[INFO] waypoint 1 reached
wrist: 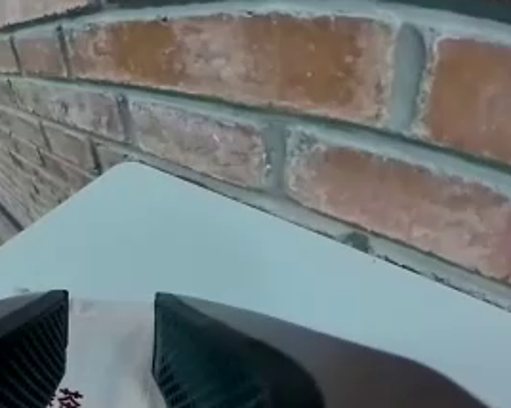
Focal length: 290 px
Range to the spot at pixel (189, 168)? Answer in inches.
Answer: 8.2 inches
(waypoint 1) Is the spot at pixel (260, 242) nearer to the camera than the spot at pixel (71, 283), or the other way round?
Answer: The spot at pixel (71, 283)
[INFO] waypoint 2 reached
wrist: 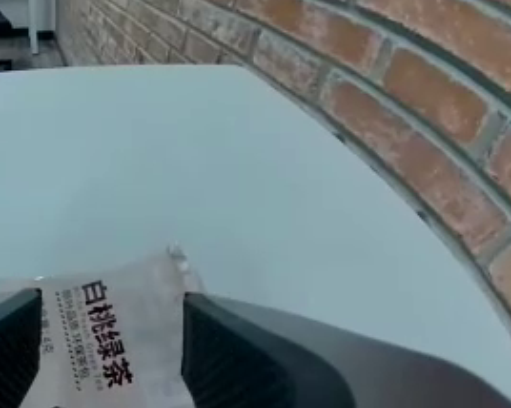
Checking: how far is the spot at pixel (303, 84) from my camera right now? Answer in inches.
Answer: 14.2 inches
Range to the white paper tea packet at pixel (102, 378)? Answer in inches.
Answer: 4.0 inches
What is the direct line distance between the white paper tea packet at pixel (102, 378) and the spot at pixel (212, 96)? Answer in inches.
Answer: 11.2 inches
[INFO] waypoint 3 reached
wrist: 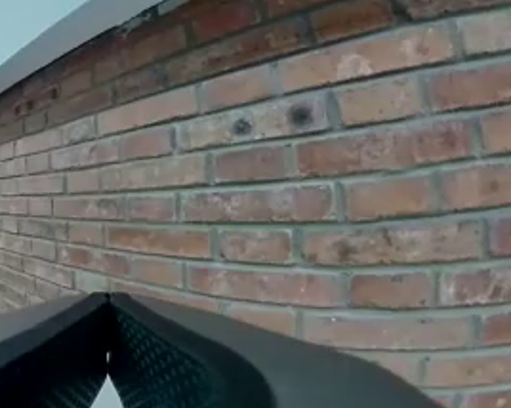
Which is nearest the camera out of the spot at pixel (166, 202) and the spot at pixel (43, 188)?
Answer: The spot at pixel (166, 202)
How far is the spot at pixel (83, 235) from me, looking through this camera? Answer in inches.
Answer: 21.6 inches
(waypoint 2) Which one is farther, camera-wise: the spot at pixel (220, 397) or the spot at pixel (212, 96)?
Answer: The spot at pixel (212, 96)
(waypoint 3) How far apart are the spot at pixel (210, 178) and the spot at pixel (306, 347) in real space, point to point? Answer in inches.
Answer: 15.1 inches
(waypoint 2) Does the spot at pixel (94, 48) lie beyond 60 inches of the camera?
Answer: No
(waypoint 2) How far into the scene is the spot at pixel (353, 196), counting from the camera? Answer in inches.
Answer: 10.8 inches
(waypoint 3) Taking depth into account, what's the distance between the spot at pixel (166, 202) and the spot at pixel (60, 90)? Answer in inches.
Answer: 15.5 inches
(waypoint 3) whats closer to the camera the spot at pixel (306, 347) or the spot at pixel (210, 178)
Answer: The spot at pixel (306, 347)
